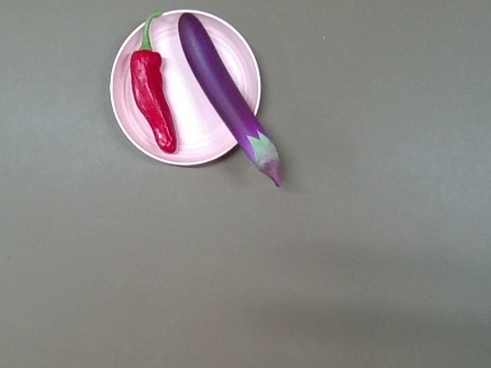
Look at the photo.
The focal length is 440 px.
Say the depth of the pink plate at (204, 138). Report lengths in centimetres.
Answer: 60.4 centimetres
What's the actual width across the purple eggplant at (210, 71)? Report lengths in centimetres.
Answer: 3.7 centimetres
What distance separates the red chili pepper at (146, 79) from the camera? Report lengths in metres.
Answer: 0.566 metres
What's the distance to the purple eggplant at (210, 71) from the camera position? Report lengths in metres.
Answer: 0.551 metres
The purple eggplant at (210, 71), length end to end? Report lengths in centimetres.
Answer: 24.7 centimetres
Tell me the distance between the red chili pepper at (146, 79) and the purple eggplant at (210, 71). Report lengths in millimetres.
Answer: 84 millimetres
